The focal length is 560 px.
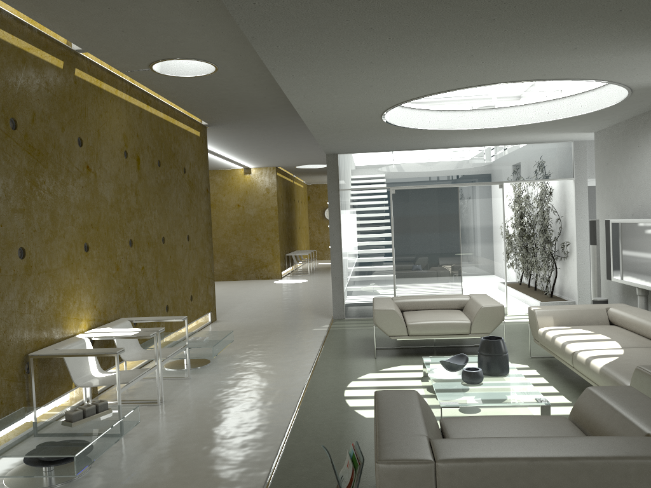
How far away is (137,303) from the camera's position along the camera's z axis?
6486 mm

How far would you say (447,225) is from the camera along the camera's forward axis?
29.6ft

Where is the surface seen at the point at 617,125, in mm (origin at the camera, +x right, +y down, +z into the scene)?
(3763, -1527, 7262)

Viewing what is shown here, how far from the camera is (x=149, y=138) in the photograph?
705 centimetres

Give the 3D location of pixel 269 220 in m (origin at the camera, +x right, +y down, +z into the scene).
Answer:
(-1.65, -0.70, 16.51)

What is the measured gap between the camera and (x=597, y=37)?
12.0 ft

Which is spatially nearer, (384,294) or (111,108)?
(111,108)

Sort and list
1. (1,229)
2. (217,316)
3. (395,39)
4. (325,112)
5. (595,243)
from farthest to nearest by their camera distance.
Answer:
(217,316) → (595,243) → (325,112) → (1,229) → (395,39)

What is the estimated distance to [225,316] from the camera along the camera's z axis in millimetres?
10019

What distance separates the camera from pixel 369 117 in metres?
6.12

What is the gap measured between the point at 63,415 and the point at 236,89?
14.6 ft

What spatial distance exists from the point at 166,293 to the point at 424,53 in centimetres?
492

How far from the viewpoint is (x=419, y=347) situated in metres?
6.93

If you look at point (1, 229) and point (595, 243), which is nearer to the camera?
point (1, 229)

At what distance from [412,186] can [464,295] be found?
7.93 feet

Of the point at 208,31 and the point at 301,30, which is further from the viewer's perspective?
the point at 208,31

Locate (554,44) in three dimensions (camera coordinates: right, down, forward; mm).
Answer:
(1520, -1329, 3749)

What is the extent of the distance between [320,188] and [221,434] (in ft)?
66.9

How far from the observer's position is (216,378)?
5.93 meters

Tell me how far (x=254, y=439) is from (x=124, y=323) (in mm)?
2238

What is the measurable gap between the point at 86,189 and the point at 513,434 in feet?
14.4

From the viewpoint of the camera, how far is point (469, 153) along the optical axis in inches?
354

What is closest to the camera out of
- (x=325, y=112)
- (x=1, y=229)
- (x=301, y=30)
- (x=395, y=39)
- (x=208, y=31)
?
(x=301, y=30)
